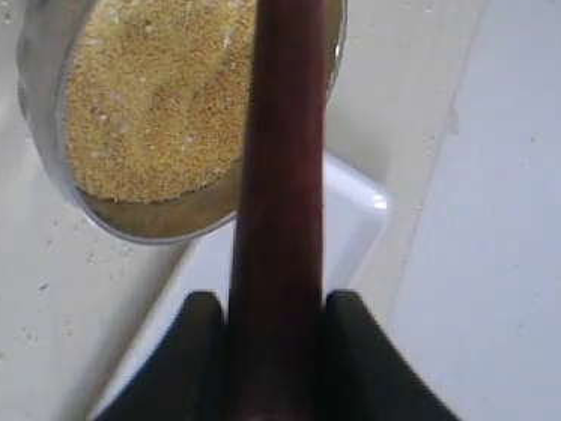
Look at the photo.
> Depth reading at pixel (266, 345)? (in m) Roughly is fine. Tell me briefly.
Seen from the camera, pixel (266, 345) lies at a depth of 0.10 metres.
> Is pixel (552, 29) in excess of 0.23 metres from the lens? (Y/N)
Y
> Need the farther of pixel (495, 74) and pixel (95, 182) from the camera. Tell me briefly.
Ranking pixel (495, 74) and pixel (95, 182) by depth, the farther comes out as pixel (495, 74).
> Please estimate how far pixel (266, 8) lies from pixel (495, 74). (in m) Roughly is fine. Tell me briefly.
The distance from pixel (266, 8) to pixel (495, 74) is 0.45 metres.
